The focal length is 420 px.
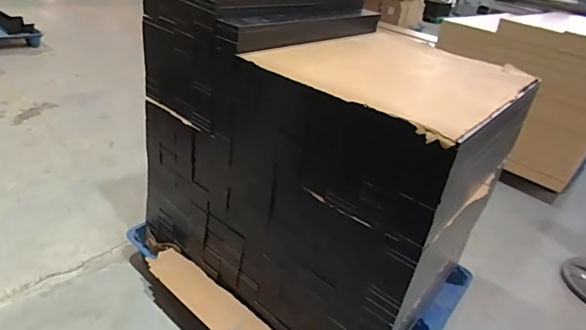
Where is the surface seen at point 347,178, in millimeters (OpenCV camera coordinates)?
(130, 30, 999)

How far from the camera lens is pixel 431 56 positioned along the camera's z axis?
140.0cm

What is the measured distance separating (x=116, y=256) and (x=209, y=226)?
1.881 feet

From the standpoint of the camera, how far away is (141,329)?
1.462 m

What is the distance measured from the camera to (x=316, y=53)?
1370mm

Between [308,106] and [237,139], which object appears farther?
[237,139]

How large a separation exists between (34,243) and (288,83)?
145.3 cm

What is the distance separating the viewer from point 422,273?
5.576 ft

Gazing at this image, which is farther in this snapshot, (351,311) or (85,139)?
(85,139)

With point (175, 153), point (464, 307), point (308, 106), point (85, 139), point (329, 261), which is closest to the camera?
point (308, 106)

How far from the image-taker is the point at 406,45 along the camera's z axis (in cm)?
141.7

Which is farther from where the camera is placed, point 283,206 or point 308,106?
point 283,206

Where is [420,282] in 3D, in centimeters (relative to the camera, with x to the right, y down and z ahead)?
(51.2, 47.2, 171.8)

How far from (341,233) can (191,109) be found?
0.621 metres

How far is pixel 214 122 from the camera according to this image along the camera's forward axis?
1264 mm

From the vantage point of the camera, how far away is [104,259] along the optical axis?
68.15 inches

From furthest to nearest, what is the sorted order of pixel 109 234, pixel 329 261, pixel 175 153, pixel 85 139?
pixel 85 139 → pixel 109 234 → pixel 175 153 → pixel 329 261

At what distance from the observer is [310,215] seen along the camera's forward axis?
112.9 centimetres

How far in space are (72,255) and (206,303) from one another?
2.356 ft

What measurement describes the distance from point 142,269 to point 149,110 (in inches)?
26.04

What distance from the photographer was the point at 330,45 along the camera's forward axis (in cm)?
139.7

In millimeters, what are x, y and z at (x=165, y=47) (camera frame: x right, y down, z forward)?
(-402, -372, 1285)

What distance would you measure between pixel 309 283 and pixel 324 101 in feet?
1.819
